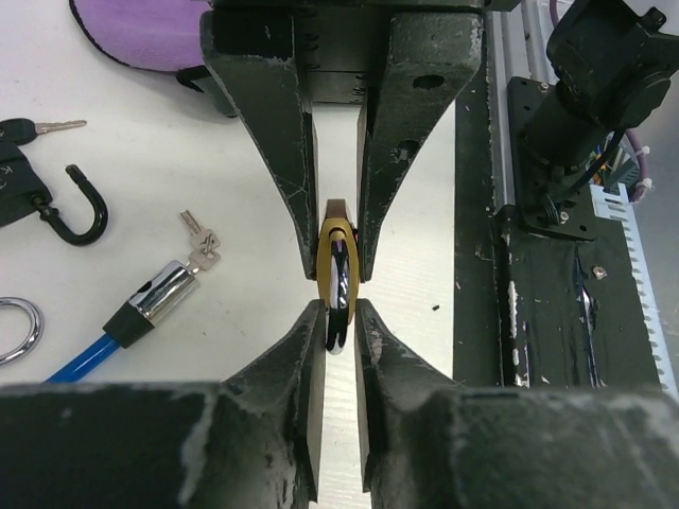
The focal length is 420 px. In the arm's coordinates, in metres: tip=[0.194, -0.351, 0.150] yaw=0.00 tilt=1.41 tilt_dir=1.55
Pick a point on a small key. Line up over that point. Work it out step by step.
Small key: at (19, 132)
Where the gripper would land: (317, 391)
Gap right in the picture ≈ -0.240 m
Gap up in the picture ≈ 0.187 m
Picture right, in the arm's axes = (cos(yaw), sin(yaw)) = (cos(0.00), sin(0.00)) = (1.000, 0.000)
Picture up, in the arm's axes = (-sin(yaw), cos(yaw)) = (0.000, 1.000)
Move = gap right * picture right + gap up * picture up = -0.240 * (1.000, 0.000) + 0.187 * (0.000, 1.000) = (-0.240, 0.187) m
Target = tip + move = (0.194, -0.351) + (-0.240, 0.187) = (-0.046, -0.164) m
Distance to move = sqrt((-0.240)^2 + 0.187^2) = 0.304 m
Already lined up (within 0.02 m)? 0.304 >= 0.02, so no
